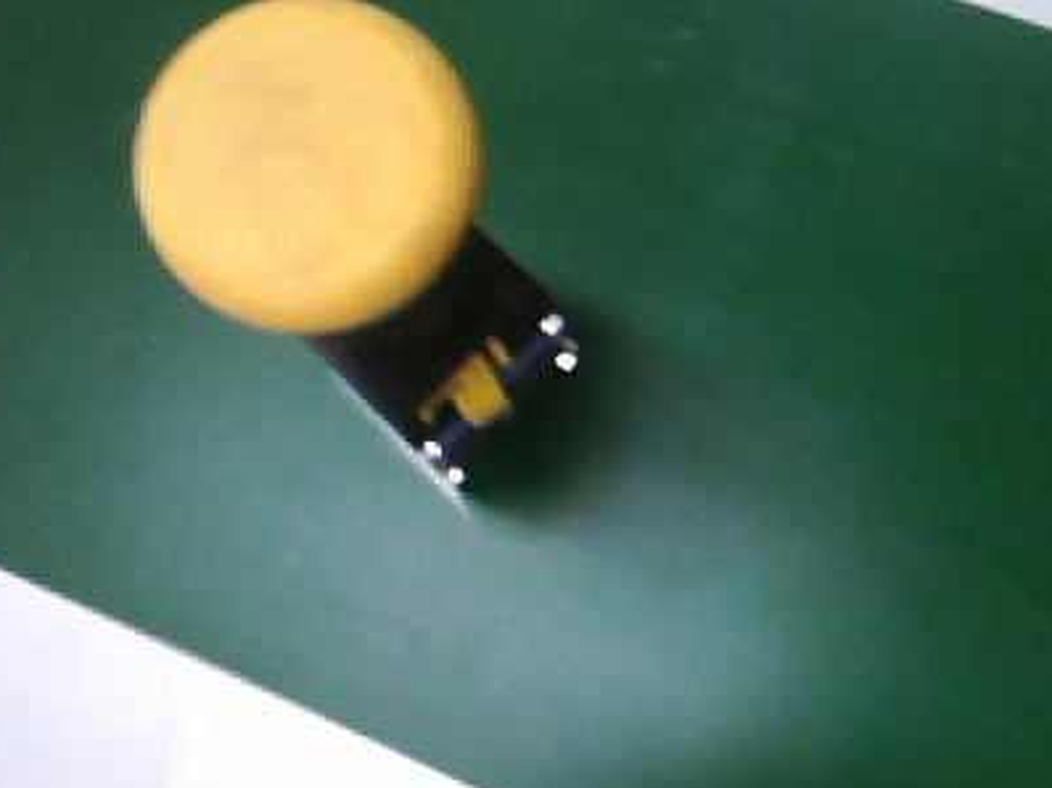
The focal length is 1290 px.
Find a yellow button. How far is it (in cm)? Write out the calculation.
Position in the image: (310, 138)
Edges: (136, 163), (479, 163)
Apparent size = 479 - 136 = 343 px
Actual size ≈ 3.8 cm
Depth = focal length × actual size / apparent size = 1290 × 3.8 / 343 = 14.3 cm
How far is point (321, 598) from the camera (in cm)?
21.1
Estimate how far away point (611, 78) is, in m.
0.22
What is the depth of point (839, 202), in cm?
21.4
